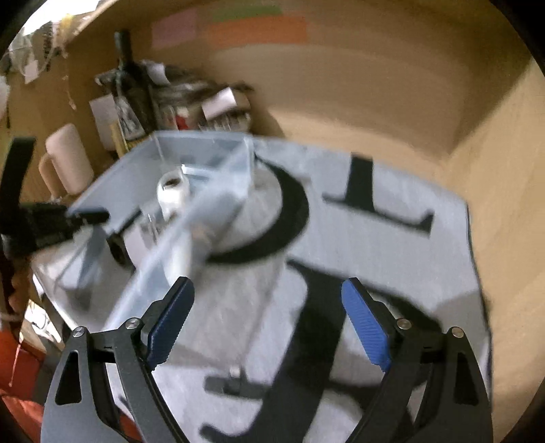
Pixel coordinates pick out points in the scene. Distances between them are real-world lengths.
spatial distance the spot at pixel (249, 226) to the spot at pixel (140, 115)	29.2 centimetres
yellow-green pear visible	No
the bin at (191, 160) distance to camera	28.6 centimetres
measured depth of the mat at (392, 239)	22.5 centimetres
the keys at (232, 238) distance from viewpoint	Can't see any keys
more remote of the spot at pixel (265, 159) and the spot at pixel (253, 320)	The spot at pixel (265, 159)
